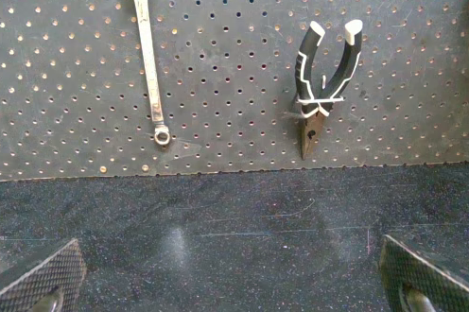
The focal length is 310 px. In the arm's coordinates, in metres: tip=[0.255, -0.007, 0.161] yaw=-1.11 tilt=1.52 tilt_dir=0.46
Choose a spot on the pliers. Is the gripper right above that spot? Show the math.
Pliers: at (327, 94)
Spot straight below the gripper: below the image
Offset right in the image ≈ 0.089 m
Offset up in the image ≈ 0.229 m
Image right, in the arm's axes = (cos(yaw), sin(yaw)) = (cos(-1.11), sin(-1.11)) = (0.445, -0.896)
Image up, in the arm's axes = (-sin(yaw), cos(yaw)) = (0.896, 0.445)
Move = offset right · image right + offset up · image up = 0.089 · (0.445, -0.896) + 0.229 · (0.896, 0.445) = (0.245, 0.022) m
Target = tip + move = (0.255, -0.007) + (0.245, 0.022) = (0.500, 0.015) m
Length of the move = √(0.245² + 0.022²) = 0.246 m
Lined up (within 0.02 m)? 0.246 ≥ 0.02, so no
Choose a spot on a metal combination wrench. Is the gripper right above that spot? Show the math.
Metal combination wrench: at (157, 110)
Spot straight below the gripper: below the image
Offset right in the image ≈ -0.089 m
Offset up in the image ≈ 0.242 m
Image right, in the arm's axes = (cos(yaw), sin(yaw)) = (cos(-1.11), sin(-1.11)) = (0.445, -0.896)
Image up, in the arm's axes = (-sin(yaw), cos(yaw)) = (0.896, 0.445)
Move = offset right · image right + offset up · image up = -0.089 · (0.445, -0.896) + 0.242 · (0.896, 0.445) = (0.177, 0.187) m
Target = tip + move = (0.255, -0.007) + (0.177, 0.187) = (0.432, 0.180) m
Length of the move = √(0.177² + 0.187²) = 0.257 m
Lined up (within 0.02 m)? 0.257 ≥ 0.02, so no
